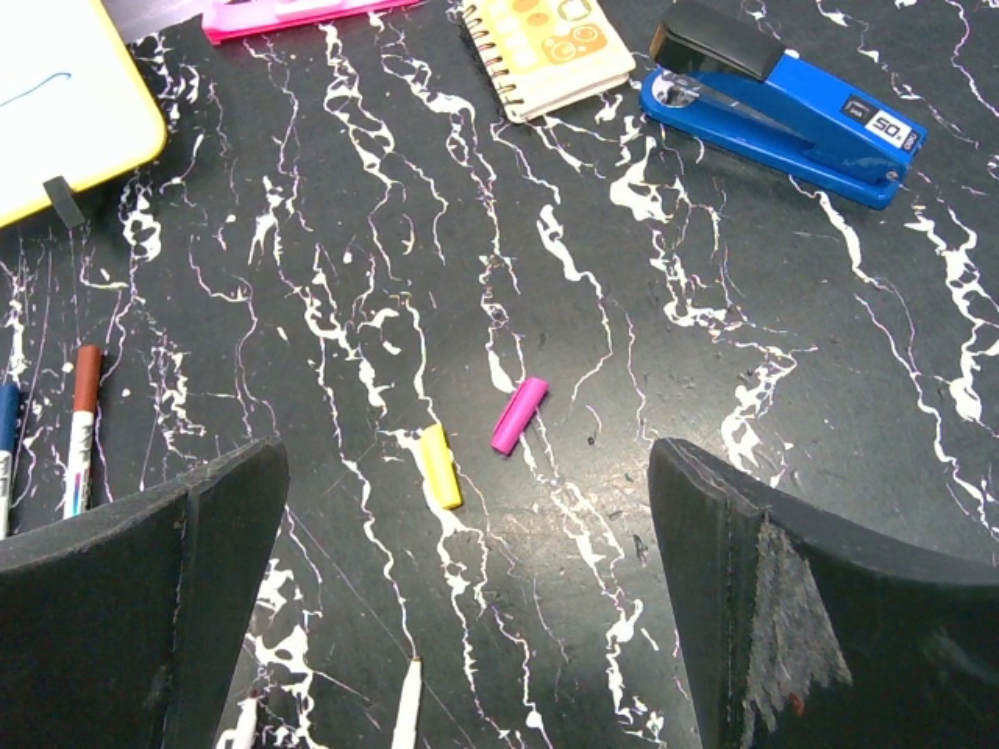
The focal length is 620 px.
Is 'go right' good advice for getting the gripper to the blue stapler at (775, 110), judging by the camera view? yes
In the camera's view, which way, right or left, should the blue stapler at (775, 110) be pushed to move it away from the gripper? right
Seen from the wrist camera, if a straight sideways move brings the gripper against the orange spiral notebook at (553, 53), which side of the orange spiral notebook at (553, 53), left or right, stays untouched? right
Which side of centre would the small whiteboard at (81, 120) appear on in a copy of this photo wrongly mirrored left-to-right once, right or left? right
